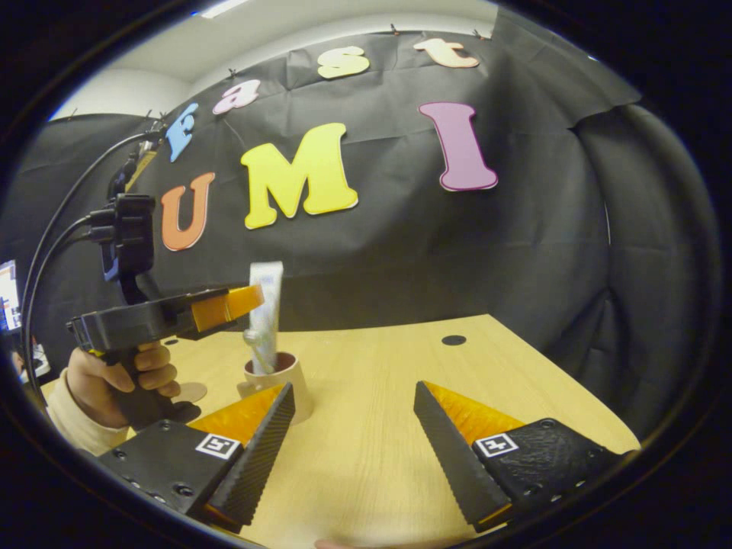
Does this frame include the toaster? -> no
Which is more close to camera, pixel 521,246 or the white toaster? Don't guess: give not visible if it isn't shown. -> not visible
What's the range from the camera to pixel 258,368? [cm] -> 26.3
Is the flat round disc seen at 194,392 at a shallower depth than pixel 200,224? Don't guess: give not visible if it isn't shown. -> yes
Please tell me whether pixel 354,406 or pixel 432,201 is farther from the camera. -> pixel 432,201
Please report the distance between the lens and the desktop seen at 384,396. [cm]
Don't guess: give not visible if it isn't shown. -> 32.5
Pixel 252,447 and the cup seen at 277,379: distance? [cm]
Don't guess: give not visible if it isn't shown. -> 21.5
